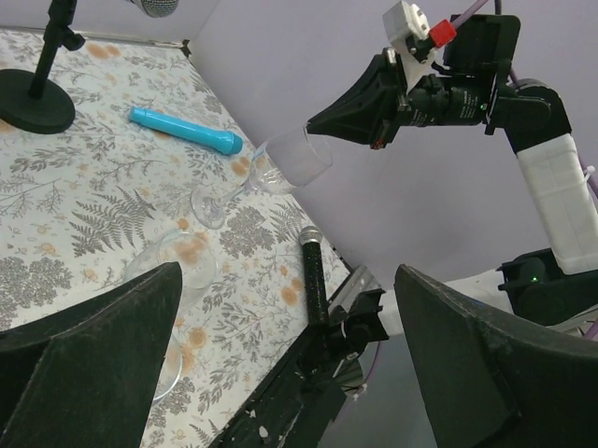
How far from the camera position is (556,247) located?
1.481ft

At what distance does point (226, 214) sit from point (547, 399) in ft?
2.215

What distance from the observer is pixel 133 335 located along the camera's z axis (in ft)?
0.344

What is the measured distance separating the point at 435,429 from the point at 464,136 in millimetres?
724

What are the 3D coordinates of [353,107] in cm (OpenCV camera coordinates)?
(7.2, -13.9, 42.6)

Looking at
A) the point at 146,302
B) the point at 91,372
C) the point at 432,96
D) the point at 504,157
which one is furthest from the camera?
the point at 504,157

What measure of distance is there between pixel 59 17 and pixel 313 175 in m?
0.378

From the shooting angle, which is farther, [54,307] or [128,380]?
[54,307]

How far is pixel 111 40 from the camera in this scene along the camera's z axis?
758 millimetres

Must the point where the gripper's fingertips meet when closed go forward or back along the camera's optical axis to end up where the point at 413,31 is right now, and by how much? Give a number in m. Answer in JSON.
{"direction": "forward", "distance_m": 0.183}

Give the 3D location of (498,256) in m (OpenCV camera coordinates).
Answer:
(0.444, 0.062, 0.781)

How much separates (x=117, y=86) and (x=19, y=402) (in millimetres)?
757

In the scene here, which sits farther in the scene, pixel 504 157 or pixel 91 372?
pixel 504 157

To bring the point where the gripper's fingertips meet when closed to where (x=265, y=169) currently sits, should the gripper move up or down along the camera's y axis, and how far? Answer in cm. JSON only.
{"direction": "up", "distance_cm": 9.1}

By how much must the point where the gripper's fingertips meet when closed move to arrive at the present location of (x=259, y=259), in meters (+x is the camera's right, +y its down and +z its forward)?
(-0.061, 0.044, 0.555)

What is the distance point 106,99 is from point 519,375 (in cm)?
74.8

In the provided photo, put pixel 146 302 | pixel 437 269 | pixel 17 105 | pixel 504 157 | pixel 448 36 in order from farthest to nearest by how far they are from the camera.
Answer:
1. pixel 437 269
2. pixel 504 157
3. pixel 17 105
4. pixel 448 36
5. pixel 146 302

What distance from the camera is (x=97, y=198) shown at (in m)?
0.542

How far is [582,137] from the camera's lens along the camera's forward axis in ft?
2.031

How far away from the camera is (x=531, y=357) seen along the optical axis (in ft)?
0.213

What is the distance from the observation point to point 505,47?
387mm

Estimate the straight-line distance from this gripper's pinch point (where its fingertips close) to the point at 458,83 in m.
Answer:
0.374

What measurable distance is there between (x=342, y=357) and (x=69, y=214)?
51.0 cm

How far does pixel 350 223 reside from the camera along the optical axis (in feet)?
2.993

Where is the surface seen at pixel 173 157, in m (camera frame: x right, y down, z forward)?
(-0.225, -0.134, 0.696)

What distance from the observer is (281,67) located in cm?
86.0

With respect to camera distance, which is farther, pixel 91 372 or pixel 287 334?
pixel 287 334
